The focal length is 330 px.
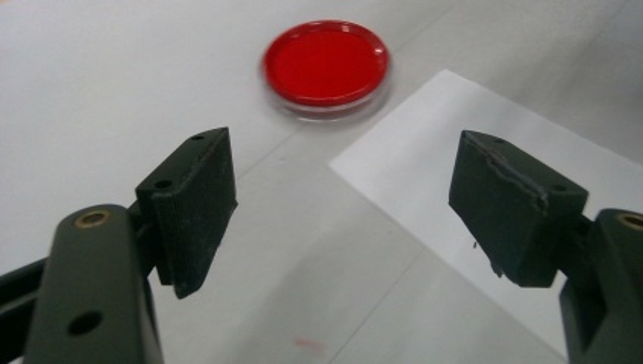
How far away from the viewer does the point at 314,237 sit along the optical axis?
149mm

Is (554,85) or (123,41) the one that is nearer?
(554,85)

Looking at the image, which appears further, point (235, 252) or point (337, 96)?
point (337, 96)

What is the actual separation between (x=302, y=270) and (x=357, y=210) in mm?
38

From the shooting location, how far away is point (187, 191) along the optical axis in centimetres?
7.5

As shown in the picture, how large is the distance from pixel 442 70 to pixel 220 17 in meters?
0.168

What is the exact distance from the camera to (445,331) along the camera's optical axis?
0.410ft

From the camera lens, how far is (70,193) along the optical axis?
0.551 ft

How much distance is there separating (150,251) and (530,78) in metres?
0.221

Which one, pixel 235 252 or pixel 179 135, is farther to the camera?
pixel 179 135

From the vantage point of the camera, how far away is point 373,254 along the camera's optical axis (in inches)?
5.64

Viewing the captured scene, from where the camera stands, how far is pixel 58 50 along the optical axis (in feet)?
0.775

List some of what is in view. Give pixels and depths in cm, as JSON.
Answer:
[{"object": "paper", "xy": [422, 156], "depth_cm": 17.0}, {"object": "dish", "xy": [326, 64], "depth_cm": 19.5}]

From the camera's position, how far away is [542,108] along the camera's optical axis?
0.184 m

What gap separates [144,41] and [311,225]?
0.194 metres

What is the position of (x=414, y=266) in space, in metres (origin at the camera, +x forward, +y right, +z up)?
(0.139, 0.040, -0.036)

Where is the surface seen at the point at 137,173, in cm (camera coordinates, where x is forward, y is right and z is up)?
(17.3, -9.7, 0.4)

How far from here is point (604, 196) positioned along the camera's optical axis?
0.152 metres
